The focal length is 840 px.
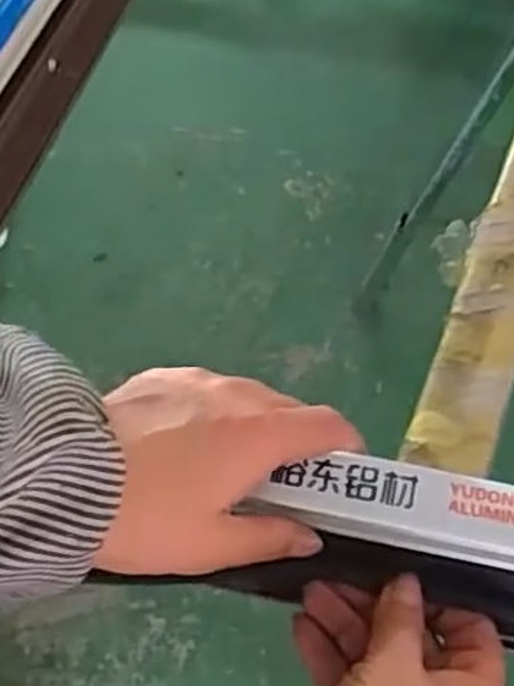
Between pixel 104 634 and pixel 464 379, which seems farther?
pixel 104 634

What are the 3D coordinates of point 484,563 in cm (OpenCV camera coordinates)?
(9.5, 9.2, 34.5)

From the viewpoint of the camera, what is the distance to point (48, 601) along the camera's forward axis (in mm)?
1216

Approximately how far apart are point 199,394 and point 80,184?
1457 millimetres

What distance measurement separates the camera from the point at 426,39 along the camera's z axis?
1808 millimetres

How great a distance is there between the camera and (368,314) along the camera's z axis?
1.372 meters

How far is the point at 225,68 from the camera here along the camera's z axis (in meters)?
1.865

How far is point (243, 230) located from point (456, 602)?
4.290ft

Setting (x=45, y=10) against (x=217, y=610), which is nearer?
(x=45, y=10)

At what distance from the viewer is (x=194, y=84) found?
1.837 metres

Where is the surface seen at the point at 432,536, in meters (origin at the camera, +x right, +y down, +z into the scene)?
(0.071, 0.078, 0.338)

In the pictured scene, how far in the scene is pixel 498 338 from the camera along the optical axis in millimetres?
453

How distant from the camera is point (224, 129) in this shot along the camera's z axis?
174.6 cm

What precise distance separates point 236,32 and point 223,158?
0.413m

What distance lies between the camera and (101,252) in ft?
5.137

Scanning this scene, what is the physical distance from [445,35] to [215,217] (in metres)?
0.650

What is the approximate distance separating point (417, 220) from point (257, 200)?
464 millimetres

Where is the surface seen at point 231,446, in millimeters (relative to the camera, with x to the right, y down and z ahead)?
(-9, 38, 314)

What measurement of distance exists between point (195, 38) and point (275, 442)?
1817mm

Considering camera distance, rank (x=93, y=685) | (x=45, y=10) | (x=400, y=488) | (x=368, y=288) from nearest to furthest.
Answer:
(x=400, y=488), (x=45, y=10), (x=93, y=685), (x=368, y=288)

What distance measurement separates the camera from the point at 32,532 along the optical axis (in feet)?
0.956

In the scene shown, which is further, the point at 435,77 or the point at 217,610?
the point at 435,77

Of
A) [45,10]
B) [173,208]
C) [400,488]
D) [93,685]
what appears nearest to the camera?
[400,488]
